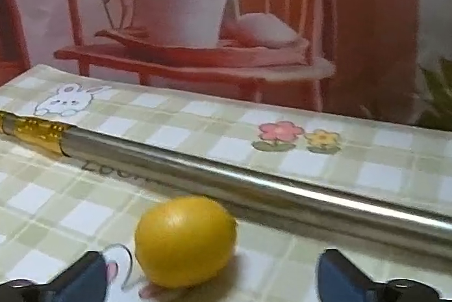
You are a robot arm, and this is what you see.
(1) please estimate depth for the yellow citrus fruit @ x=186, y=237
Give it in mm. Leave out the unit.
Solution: 274
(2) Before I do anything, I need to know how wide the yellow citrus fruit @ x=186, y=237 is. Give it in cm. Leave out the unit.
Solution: 6.1
